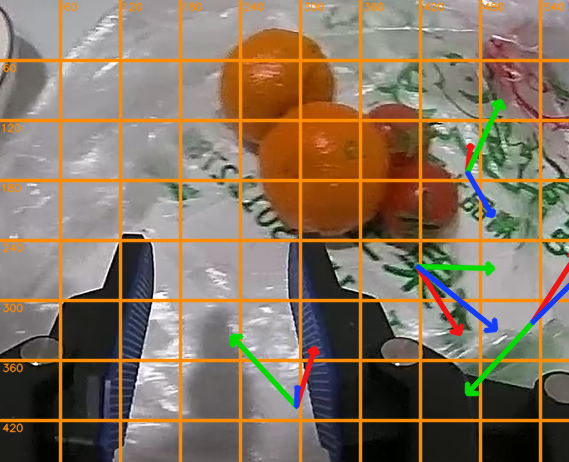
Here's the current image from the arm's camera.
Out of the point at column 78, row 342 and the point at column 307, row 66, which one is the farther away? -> The point at column 307, row 66
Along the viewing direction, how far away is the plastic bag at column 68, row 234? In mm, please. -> Approx. 182 mm
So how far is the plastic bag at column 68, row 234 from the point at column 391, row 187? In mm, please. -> Approx. 112 mm
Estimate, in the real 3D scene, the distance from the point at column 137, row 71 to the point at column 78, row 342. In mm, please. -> Approx. 138 mm
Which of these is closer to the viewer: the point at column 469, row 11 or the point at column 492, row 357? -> The point at column 492, row 357
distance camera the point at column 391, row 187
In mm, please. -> Approx. 177 mm
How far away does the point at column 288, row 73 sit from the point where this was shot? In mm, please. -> Approx. 185 mm
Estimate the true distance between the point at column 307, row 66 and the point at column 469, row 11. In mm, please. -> Approx. 69 mm
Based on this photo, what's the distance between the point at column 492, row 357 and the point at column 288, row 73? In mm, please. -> Approx. 119 mm
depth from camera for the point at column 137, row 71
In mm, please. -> Approx. 195 mm
